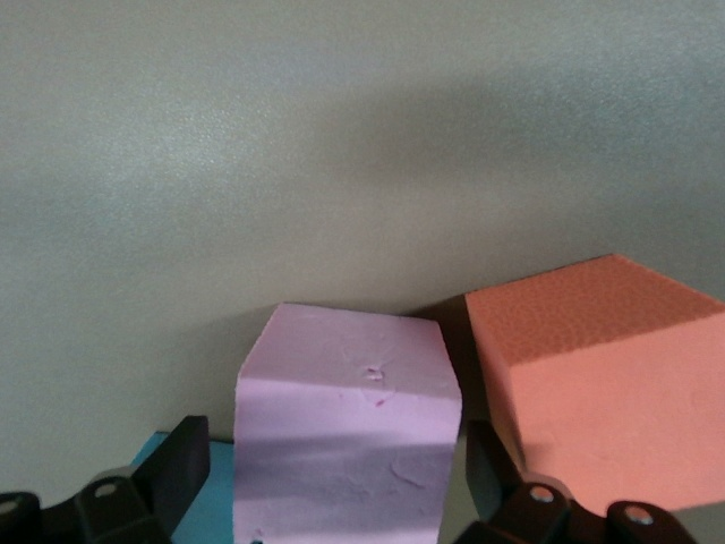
Q1. Please find the distance between the pink foam cube at (346, 436) and the gripper's fingertips. Give it in inches. Reply in plain English.
A1. My estimate: 1.7 inches.

